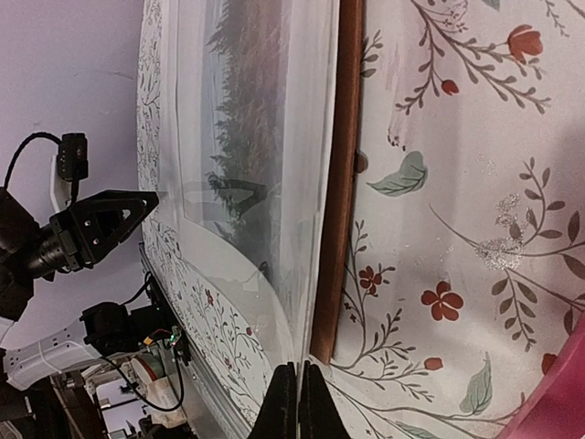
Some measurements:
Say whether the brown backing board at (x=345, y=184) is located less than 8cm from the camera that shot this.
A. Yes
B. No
B

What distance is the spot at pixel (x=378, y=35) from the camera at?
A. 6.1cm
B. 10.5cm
B

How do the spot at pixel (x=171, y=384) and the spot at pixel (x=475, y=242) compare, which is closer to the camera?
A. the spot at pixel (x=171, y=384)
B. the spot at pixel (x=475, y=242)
B

